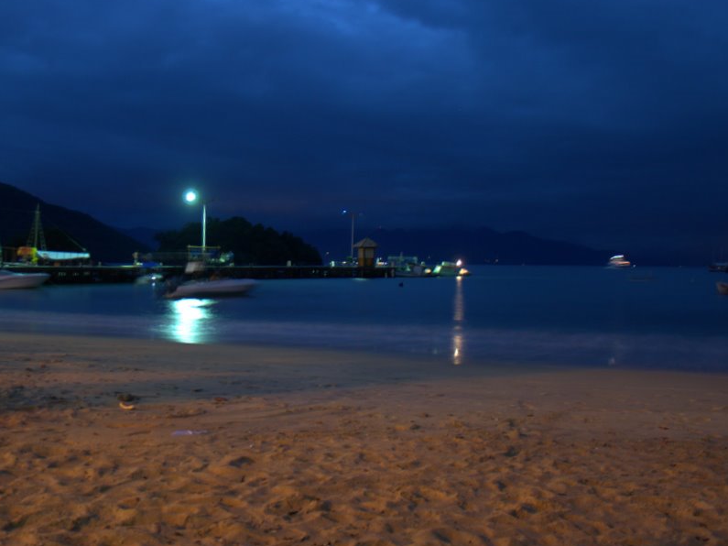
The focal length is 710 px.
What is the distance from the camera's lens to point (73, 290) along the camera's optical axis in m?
56.7

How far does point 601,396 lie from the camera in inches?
463

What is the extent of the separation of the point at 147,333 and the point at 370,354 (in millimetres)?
9814

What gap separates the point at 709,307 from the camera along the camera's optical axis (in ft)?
173

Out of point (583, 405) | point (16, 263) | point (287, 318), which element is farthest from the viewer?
point (16, 263)

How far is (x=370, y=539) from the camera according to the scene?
4404mm

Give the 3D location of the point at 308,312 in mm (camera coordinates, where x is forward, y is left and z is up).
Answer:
(39724, 3166, -2259)

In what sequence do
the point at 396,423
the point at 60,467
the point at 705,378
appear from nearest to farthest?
the point at 60,467, the point at 396,423, the point at 705,378

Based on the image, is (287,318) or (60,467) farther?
(287,318)

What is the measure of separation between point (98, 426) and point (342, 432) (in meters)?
2.66

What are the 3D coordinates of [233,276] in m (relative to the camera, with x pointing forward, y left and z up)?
(78.16, 14.54, -0.37)

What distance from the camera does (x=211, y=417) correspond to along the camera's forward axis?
835 cm

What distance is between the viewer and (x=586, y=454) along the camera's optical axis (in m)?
6.89

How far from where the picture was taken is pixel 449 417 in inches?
349

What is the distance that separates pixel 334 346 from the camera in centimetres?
2206

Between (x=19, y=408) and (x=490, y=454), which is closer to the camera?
(x=490, y=454)

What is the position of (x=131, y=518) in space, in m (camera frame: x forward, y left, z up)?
(4.59, 1.55, -1.63)

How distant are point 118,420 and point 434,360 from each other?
11.5 meters

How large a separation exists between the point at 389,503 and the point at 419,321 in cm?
3077

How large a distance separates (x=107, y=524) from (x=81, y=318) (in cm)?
2908

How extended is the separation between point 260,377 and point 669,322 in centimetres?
3094

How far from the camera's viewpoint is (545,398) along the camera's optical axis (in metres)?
11.2

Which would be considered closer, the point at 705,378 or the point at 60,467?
the point at 60,467
